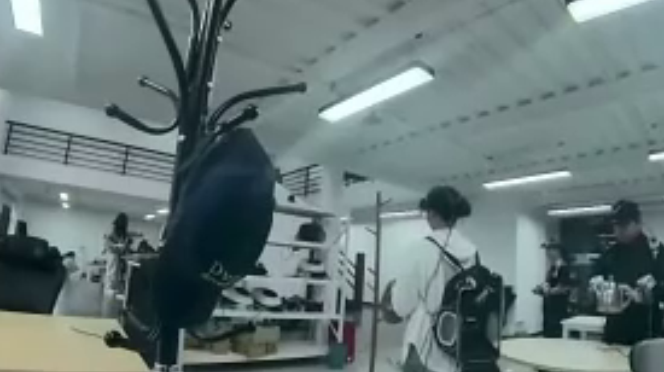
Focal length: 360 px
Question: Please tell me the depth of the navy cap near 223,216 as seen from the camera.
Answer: 43.6 cm

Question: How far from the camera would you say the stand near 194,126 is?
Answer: 56.1 cm

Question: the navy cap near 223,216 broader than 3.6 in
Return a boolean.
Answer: true

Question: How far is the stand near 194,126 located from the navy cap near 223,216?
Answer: 20.5 cm

